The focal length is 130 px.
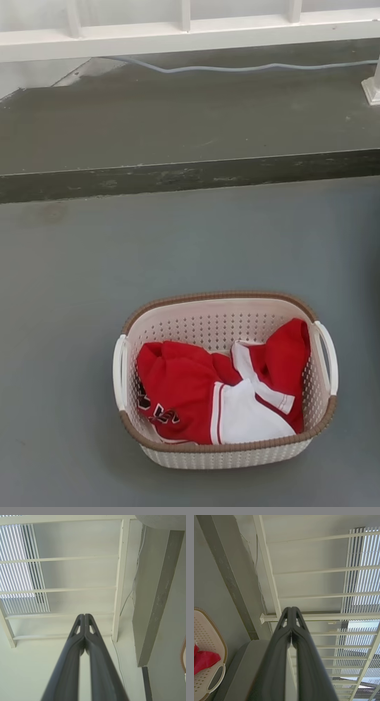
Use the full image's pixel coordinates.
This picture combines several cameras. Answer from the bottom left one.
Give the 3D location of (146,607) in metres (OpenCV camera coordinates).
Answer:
(0.345, -0.002, 0.855)

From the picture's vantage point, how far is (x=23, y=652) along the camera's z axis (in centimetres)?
98.0

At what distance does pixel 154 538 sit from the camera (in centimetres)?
71.1

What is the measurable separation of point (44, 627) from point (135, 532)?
3.295 feet

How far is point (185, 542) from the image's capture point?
0.59m

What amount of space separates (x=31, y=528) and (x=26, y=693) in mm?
1142

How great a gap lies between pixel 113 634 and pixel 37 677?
2.250ft

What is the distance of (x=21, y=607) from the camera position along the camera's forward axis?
96.5 centimetres

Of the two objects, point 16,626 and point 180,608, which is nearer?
point 180,608

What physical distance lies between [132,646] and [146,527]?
0.86 metres

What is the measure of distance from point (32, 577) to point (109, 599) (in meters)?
0.66

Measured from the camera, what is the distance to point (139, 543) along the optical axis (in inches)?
36.21

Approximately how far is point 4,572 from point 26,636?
527 millimetres

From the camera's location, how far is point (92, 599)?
1.14 m

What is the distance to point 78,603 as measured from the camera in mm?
1131

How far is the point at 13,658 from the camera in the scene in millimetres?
958

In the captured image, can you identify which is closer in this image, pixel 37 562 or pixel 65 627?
pixel 37 562

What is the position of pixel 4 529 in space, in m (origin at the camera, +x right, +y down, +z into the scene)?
(-0.537, -0.479, 0.698)

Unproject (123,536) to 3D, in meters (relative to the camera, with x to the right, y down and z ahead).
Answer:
(0.165, -0.395, 0.700)

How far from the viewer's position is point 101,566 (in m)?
1.02
